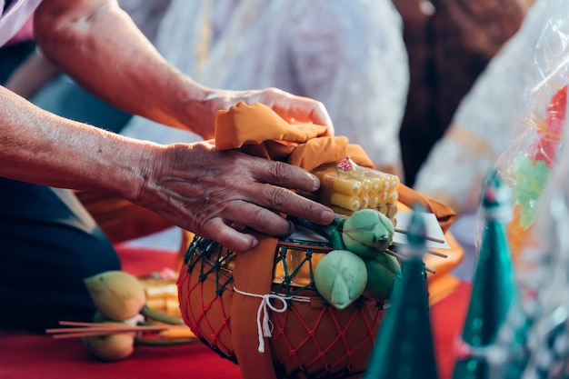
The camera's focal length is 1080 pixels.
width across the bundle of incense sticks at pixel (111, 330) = 13 mm
